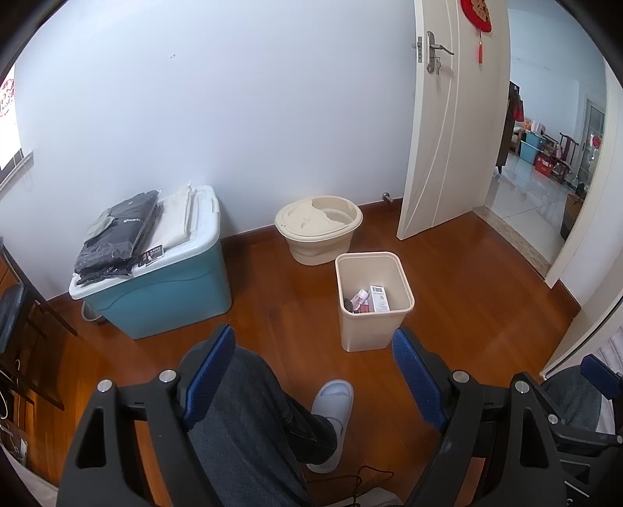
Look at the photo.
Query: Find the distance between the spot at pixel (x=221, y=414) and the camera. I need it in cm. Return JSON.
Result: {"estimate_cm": 18.5}
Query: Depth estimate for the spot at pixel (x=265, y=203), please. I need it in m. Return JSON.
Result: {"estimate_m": 1.079}
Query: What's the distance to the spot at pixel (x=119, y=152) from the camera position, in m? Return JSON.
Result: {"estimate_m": 0.645}
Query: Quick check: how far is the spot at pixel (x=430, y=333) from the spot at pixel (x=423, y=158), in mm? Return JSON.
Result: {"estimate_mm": 717}
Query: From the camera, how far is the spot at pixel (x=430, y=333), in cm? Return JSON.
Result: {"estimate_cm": 79.1}
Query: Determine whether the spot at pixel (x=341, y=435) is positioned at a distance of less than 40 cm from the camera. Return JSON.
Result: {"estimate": false}
